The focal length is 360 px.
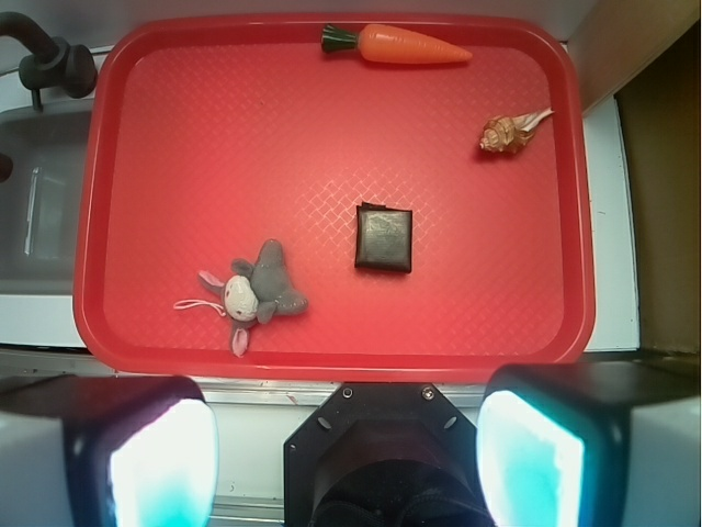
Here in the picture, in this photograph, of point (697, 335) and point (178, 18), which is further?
point (178, 18)

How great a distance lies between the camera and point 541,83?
303mm

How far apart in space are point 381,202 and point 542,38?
20.1 cm

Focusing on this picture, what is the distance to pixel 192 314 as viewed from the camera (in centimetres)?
29.1

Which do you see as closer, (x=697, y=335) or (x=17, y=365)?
(x=697, y=335)

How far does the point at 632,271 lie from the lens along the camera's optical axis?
0.291 metres

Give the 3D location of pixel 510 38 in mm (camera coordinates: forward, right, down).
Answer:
(300, 155, -201)

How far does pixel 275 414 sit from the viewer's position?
284 millimetres

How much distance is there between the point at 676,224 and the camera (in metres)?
0.252

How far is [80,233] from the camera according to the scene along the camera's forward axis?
0.941 ft

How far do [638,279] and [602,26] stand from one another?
0.210 metres

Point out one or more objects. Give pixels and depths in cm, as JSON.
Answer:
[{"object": "shell", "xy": [506, 133], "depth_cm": 27.4}]

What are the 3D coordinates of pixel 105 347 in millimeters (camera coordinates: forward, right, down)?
(280, -182, 63)

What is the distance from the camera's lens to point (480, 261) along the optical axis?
291 millimetres

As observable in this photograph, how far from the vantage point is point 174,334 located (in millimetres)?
290

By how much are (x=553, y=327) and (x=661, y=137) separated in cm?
17.5

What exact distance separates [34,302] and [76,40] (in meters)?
0.249

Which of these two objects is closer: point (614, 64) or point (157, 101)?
point (614, 64)
